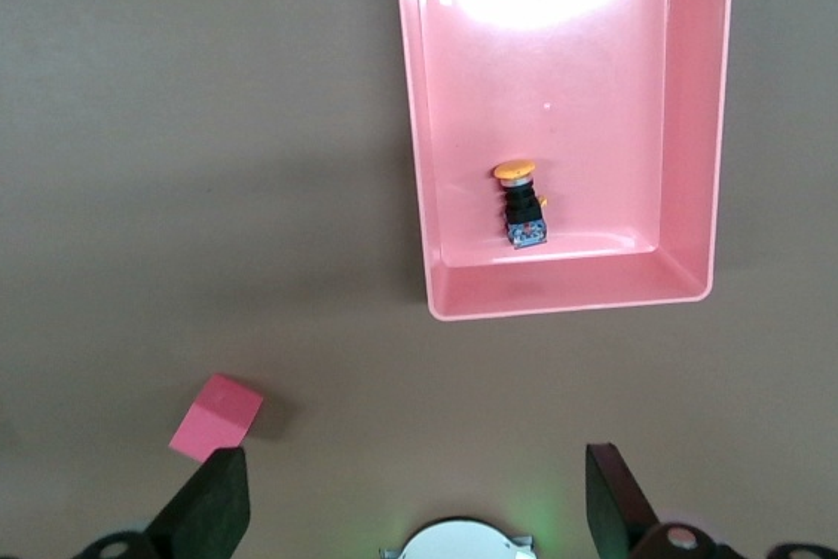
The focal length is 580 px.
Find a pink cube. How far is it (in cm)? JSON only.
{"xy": [219, 419], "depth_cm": 56.8}
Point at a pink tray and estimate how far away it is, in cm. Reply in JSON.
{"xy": [565, 11], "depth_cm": 50.3}
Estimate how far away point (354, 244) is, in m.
0.572
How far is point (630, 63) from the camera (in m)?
0.518
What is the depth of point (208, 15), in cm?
50.2
